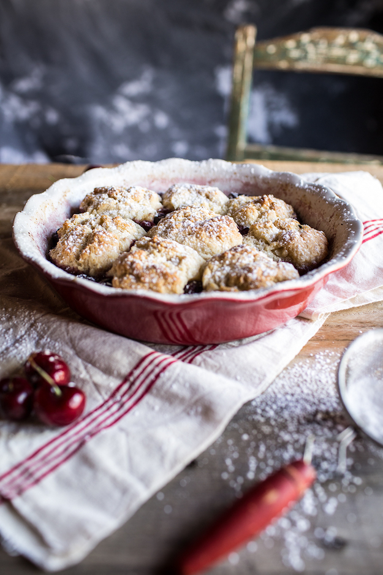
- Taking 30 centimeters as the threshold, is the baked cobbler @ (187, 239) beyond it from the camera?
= Yes.
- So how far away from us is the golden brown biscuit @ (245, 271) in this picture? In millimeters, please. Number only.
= 486
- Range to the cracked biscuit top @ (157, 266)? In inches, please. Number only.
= 19.2
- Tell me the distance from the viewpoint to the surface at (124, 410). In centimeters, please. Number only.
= 43.8
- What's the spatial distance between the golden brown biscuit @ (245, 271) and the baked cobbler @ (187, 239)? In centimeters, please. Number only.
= 7.0
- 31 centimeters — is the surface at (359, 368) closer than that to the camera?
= No.
